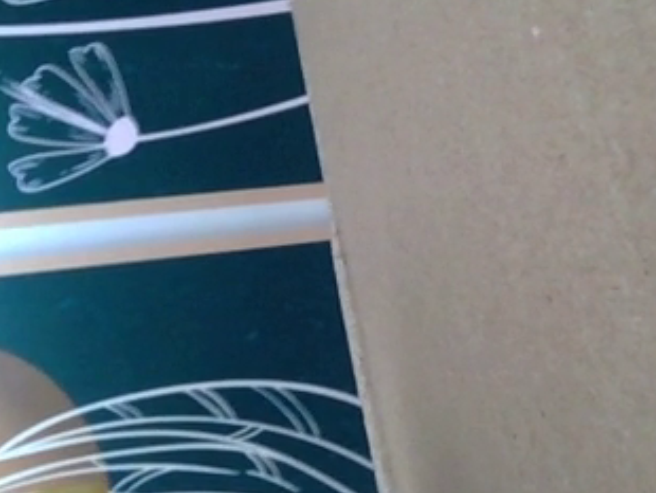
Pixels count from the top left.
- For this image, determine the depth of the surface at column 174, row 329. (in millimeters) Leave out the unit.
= 604
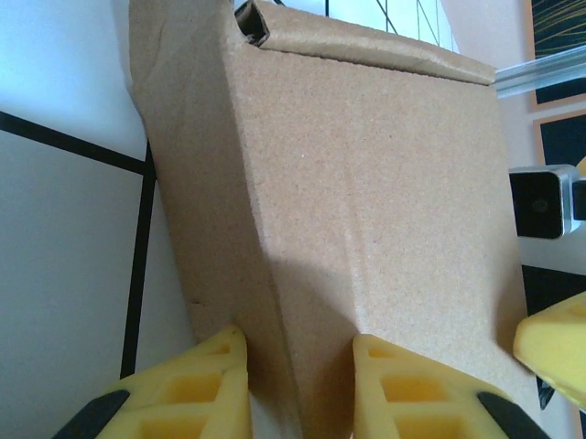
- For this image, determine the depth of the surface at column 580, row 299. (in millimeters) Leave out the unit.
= 163
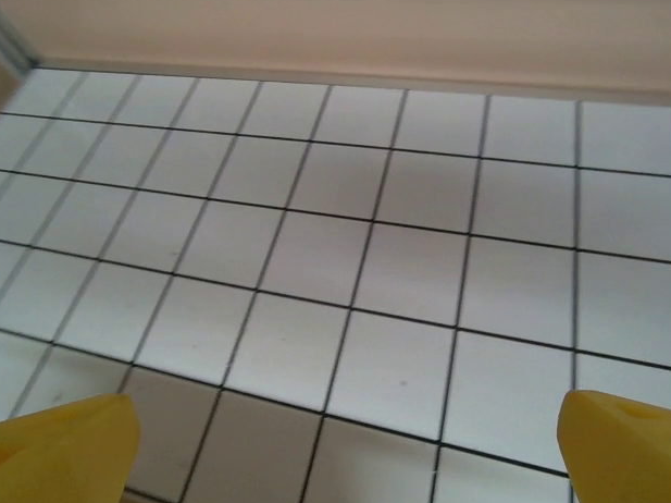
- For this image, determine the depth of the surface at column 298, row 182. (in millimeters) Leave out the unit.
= 498
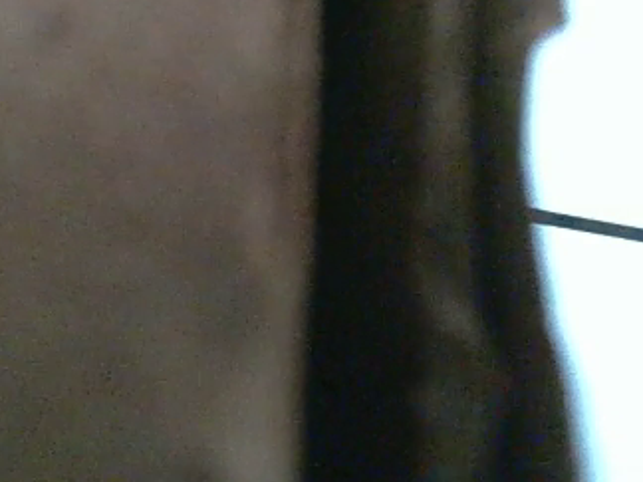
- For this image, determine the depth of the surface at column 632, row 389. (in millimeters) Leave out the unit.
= 188
